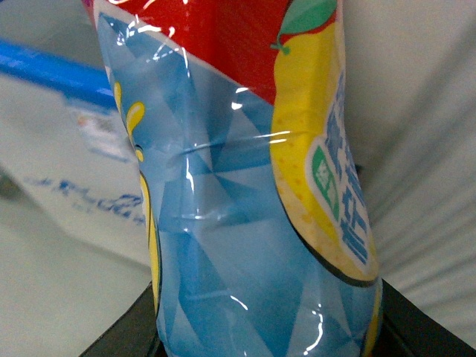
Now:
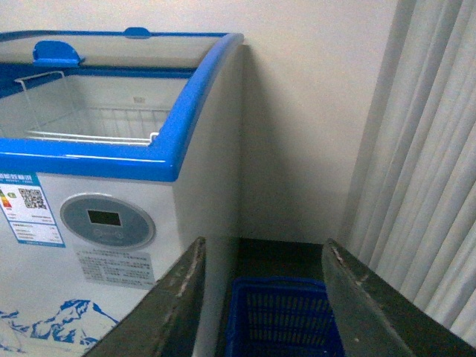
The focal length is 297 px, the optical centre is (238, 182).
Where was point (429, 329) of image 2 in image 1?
on the gripper
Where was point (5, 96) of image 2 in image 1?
out of view
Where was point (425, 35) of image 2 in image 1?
out of view
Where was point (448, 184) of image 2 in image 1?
out of view
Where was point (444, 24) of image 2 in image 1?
out of view
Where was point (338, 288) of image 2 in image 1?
on the gripper
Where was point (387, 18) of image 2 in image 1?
out of view
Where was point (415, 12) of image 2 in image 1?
out of view
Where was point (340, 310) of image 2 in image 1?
on the gripper
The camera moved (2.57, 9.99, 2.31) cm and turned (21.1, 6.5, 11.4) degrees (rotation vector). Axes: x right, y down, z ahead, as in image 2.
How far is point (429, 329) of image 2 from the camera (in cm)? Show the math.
Match in image 1: it moves with the camera, so can't triangulate
Depth by eye ≈ 6.1 cm
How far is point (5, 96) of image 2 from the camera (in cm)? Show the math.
Match in image 1: out of view, so can't triangulate
Depth by eye ≈ 63.5 cm
